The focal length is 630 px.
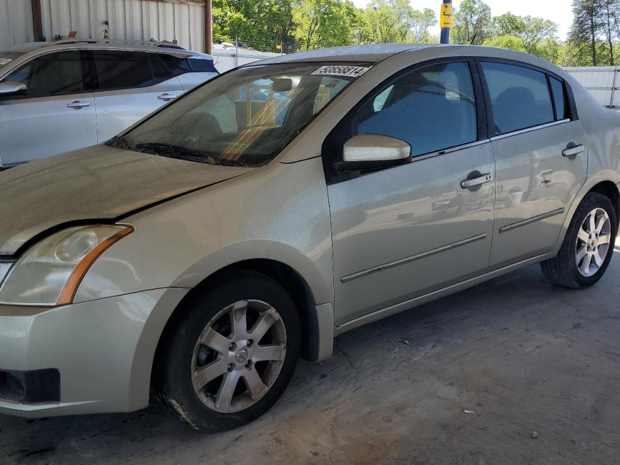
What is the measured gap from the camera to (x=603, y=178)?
14.4 feet

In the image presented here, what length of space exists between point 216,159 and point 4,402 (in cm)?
135

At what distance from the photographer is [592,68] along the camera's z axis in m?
32.7

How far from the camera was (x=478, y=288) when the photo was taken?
463 centimetres

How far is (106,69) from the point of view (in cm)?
723

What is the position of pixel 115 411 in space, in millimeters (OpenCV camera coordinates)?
(-746, 687, 2380)

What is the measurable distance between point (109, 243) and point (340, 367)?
5.12ft

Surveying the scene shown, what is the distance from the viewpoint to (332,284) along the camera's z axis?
2897mm

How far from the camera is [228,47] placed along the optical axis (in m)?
28.4

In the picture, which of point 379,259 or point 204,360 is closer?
point 204,360

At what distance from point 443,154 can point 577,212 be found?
4.94 ft

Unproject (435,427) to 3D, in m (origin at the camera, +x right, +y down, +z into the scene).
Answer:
(0.55, 0.86, 2.79)

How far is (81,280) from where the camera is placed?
2207 mm

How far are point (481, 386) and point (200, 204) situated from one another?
1710 millimetres

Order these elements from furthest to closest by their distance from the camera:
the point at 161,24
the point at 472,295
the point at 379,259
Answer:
the point at 161,24 > the point at 472,295 > the point at 379,259

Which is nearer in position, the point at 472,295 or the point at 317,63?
the point at 317,63

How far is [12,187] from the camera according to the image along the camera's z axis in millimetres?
2825

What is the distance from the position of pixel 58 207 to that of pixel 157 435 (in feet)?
3.48

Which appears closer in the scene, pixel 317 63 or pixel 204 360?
pixel 204 360

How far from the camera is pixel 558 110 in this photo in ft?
13.6

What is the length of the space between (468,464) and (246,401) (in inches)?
37.4

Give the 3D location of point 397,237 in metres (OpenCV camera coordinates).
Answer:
(0.43, 0.02, 3.12)

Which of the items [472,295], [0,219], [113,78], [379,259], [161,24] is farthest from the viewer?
[161,24]
